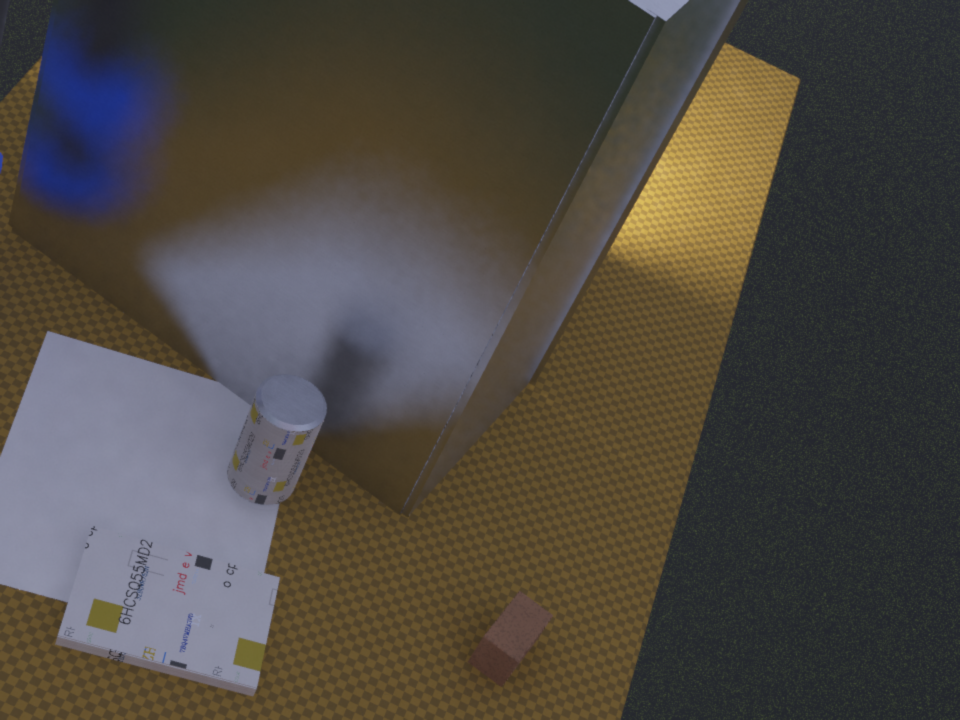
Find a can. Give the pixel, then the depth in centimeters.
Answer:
[276, 439], 156.2 centimeters

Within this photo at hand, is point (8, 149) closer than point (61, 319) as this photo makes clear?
No

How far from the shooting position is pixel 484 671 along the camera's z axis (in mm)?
1594

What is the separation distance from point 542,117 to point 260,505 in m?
0.503

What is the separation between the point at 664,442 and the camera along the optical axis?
1.871 metres

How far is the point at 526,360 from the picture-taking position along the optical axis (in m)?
1.731

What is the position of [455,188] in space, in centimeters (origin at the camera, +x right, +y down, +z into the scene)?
(-2.0, -14.1, 143.1)

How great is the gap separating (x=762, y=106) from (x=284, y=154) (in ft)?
3.346

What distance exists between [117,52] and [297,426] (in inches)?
14.51

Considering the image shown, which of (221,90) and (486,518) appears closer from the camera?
(221,90)

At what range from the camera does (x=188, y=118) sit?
5.067 feet

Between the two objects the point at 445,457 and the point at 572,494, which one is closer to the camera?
the point at 445,457

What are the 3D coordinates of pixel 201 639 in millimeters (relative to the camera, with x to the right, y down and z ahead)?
(-241, 242, 1505)

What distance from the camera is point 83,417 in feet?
5.360

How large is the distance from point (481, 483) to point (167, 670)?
0.401m

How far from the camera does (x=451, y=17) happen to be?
52.82 inches

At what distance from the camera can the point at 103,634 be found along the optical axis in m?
1.476

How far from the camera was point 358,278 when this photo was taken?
1543 millimetres
